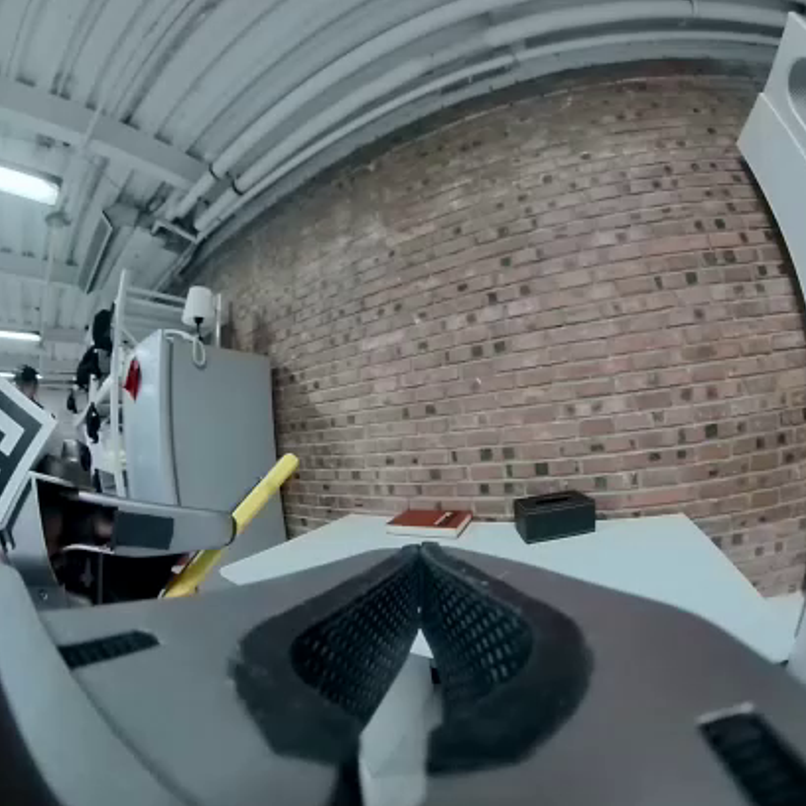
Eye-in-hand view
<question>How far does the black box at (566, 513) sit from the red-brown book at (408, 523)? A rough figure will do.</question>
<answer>I'd say 48 cm.</answer>
